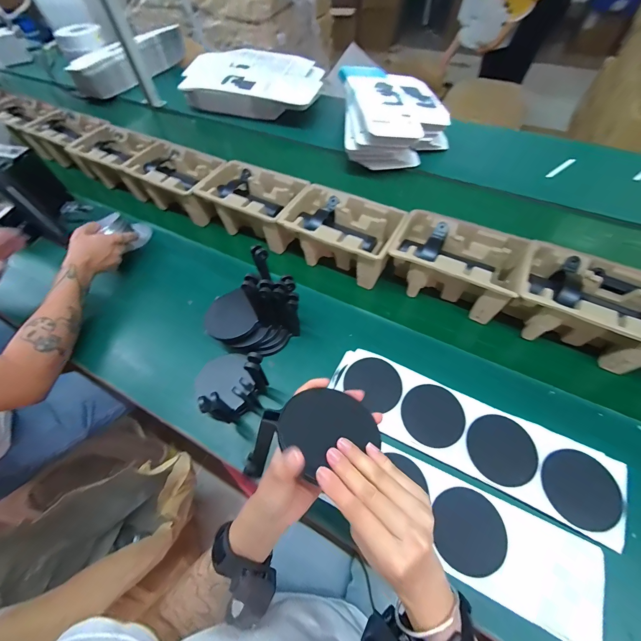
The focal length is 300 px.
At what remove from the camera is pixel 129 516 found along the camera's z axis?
0.962 m

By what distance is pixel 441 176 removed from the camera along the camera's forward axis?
36.49 inches

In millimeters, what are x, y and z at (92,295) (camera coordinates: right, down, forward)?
(-476, -52, 626)

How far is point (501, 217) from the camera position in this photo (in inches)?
36.60

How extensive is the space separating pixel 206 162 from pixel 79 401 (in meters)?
0.650

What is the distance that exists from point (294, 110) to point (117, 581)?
1.413m

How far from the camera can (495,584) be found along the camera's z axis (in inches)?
14.92

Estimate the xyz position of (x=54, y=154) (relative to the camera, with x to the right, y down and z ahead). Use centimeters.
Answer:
(-79.1, -49.2, 89.0)

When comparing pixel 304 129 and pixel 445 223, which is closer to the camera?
pixel 445 223

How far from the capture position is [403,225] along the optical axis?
574 mm

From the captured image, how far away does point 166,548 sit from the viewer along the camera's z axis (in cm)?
65.1

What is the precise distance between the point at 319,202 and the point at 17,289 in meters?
0.824

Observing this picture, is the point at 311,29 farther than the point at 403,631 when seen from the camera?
Yes

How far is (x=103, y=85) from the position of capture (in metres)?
1.205

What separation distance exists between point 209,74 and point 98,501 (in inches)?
54.39

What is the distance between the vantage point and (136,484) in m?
0.815

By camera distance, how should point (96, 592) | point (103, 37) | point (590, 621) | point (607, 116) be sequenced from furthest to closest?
1. point (607, 116)
2. point (103, 37)
3. point (96, 592)
4. point (590, 621)

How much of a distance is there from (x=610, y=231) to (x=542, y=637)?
185.1 cm

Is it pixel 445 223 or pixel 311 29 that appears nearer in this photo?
pixel 445 223

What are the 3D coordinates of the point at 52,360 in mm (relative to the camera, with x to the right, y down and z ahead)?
(-454, 68, 507)

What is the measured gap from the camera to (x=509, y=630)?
36.7 cm

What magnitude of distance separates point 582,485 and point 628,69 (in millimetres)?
2186

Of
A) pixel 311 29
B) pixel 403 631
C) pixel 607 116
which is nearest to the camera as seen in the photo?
pixel 403 631
